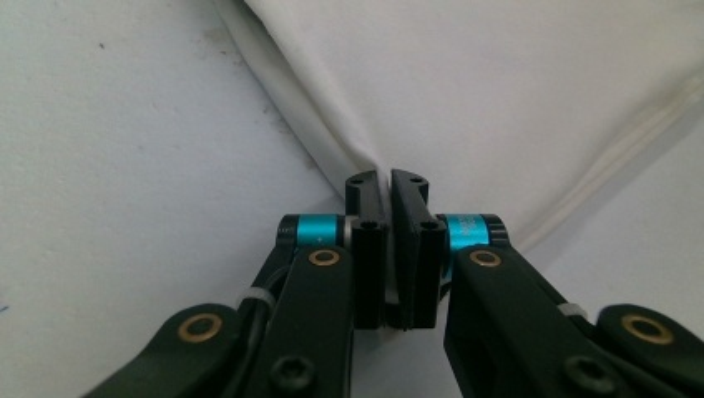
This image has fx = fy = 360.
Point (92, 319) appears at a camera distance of 0.09 metres.
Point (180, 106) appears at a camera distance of 0.12 metres.
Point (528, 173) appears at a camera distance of 0.12 metres.
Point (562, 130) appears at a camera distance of 0.14 metres.
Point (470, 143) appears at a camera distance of 0.13 metres.
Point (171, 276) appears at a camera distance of 0.10 metres.
